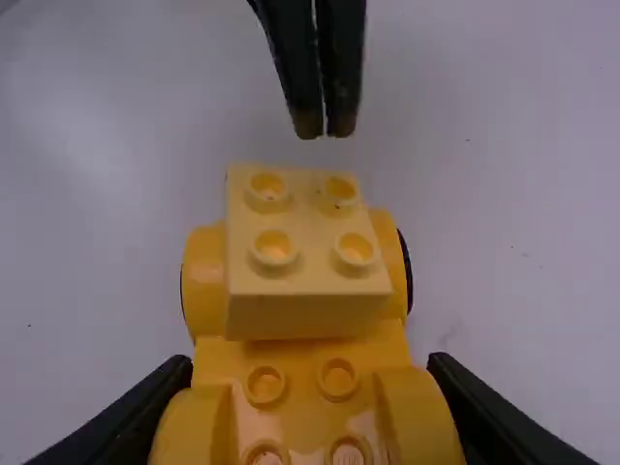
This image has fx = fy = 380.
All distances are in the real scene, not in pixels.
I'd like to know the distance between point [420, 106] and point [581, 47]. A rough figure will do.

112 millimeters

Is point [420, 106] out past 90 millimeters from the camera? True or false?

true

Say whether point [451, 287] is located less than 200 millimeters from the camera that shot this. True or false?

true

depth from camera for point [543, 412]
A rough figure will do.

96 millimeters

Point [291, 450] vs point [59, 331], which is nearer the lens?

point [291, 450]

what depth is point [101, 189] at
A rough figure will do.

164 millimeters

